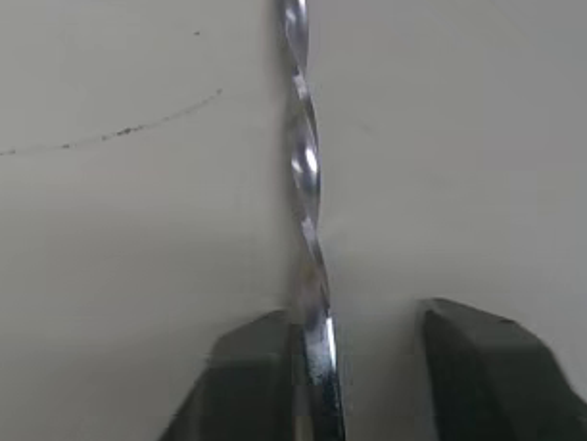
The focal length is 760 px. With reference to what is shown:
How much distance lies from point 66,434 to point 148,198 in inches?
1.31

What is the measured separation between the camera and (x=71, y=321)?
0.10 m

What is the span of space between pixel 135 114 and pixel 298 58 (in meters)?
0.02

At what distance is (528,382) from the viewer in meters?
0.07

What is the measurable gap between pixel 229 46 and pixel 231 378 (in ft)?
0.16

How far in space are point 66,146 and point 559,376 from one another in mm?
70

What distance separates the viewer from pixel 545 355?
0.08m

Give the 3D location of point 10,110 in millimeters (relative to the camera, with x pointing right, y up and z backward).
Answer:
(-39, 15, -105)

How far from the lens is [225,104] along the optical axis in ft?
0.34

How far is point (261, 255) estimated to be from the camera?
0.10 m

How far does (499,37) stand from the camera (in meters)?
0.10

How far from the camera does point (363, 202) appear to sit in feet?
0.33

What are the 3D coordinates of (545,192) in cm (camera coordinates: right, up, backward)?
(3.4, 0.4, -10.0)

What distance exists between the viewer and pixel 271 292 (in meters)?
0.10

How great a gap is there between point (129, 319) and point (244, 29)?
0.04m

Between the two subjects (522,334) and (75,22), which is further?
(75,22)

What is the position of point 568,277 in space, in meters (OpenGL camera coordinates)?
(0.037, -0.007, -0.099)

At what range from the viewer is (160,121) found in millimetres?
103
